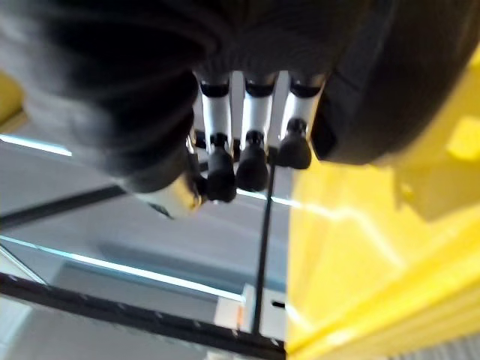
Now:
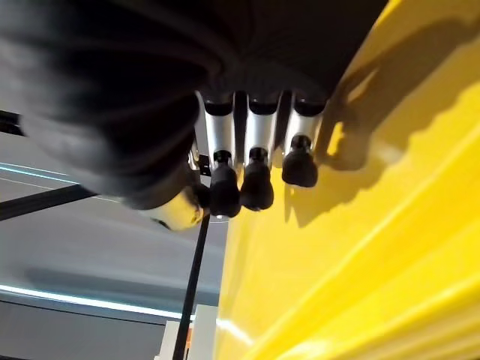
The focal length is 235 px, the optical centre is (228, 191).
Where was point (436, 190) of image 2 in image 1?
out of view
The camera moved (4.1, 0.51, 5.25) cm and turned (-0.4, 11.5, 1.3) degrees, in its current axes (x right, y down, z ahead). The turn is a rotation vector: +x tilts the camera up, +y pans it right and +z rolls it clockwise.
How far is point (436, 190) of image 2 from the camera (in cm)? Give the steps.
In image 1: out of view, so can't triangulate
Estimated depth ≈ 6.8 cm
